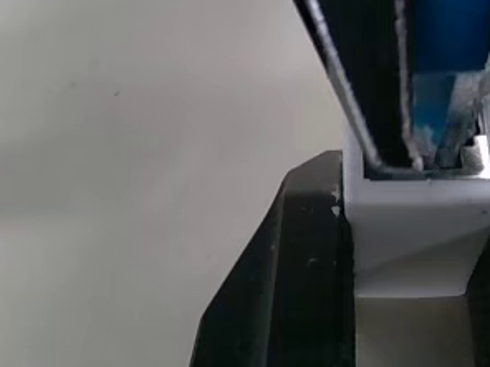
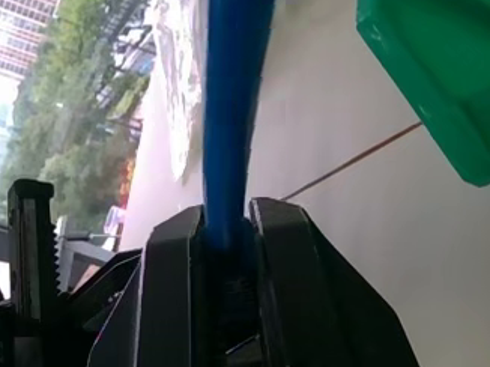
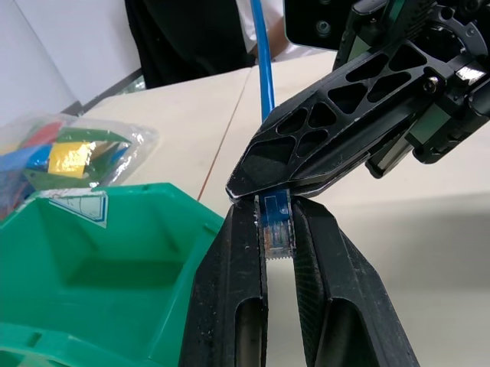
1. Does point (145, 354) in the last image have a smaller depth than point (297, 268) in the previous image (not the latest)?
no
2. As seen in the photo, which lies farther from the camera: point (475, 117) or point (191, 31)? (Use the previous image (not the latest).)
point (191, 31)
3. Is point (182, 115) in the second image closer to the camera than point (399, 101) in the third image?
no
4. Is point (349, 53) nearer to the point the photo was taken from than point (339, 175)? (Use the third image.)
no
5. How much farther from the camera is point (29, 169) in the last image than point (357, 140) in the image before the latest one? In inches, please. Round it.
2 inches
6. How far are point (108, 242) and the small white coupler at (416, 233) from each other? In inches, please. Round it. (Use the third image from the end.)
2 inches
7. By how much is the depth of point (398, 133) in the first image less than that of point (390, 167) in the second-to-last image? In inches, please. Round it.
8 inches
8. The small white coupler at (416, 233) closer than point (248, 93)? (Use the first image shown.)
yes
